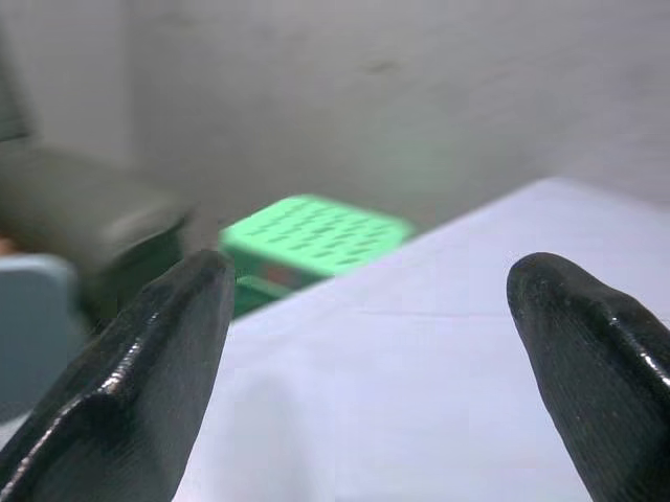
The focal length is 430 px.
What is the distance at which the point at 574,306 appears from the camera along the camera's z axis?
0.248 feet

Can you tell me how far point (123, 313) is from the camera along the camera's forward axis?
6.8 centimetres

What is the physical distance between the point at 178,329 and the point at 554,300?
0.225 ft

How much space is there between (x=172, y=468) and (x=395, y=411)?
0.116 metres

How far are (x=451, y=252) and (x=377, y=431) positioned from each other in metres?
0.190

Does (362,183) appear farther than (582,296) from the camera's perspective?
Yes

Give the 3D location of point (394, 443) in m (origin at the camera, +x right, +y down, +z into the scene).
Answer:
(0.022, 0.073, 0.156)

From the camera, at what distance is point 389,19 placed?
30.37 inches

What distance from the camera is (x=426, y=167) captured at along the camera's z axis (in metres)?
0.792

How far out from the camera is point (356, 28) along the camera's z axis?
0.801 meters

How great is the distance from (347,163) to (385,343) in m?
0.707

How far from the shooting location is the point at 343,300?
24.2 cm

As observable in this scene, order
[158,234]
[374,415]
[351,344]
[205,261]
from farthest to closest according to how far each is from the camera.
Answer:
[158,234], [351,344], [374,415], [205,261]

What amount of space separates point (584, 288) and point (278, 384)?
0.426 feet

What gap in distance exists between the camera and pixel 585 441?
73 millimetres

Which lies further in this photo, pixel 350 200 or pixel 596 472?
pixel 350 200

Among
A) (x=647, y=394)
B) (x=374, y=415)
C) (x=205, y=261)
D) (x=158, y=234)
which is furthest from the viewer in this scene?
(x=158, y=234)

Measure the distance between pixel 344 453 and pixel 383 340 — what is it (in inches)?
2.80

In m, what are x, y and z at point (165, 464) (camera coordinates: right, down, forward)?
(-0.027, 0.035, 0.068)

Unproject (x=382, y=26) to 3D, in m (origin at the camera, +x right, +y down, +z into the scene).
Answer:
(0.089, -0.403, 0.779)

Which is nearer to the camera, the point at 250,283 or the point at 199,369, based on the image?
the point at 199,369

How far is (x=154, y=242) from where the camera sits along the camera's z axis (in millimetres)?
794

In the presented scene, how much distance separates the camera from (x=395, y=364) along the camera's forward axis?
197 millimetres
